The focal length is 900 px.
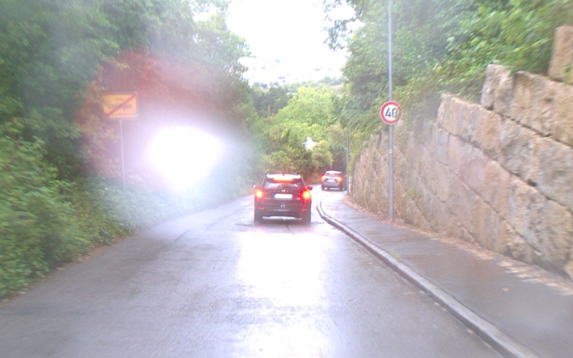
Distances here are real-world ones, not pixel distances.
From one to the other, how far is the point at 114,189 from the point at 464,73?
8408 millimetres

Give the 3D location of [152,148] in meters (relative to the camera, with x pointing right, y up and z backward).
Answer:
(-4.18, 0.90, -27.94)

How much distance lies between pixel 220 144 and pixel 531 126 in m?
35.0

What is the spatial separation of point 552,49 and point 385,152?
56.2ft

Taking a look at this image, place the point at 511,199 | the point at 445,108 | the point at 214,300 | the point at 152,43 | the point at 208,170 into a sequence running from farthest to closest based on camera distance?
the point at 208,170 → the point at 152,43 → the point at 445,108 → the point at 511,199 → the point at 214,300

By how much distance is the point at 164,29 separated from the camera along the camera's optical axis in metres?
26.6

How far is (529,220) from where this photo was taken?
12.7 m

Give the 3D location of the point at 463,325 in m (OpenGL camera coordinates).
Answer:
(1.72, -1.35, -8.73)

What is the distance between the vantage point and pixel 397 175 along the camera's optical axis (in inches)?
1032

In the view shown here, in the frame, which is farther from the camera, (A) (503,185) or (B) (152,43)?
(B) (152,43)

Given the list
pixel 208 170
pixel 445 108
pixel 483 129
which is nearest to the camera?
pixel 483 129

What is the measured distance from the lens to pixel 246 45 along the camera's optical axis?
46.4 meters

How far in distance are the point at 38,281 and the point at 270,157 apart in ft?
215

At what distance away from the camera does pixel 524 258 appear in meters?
12.7

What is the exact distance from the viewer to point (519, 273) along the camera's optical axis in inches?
450

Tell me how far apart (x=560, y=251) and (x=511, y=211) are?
257cm

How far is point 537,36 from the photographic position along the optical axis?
1359cm

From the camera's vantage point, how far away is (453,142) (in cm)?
1854

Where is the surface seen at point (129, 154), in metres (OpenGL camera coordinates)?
(-5.08, 0.75, -29.04)

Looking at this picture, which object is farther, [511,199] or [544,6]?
[511,199]

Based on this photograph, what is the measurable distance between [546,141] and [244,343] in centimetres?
590

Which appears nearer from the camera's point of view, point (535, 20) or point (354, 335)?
point (354, 335)

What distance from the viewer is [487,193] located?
15.2m
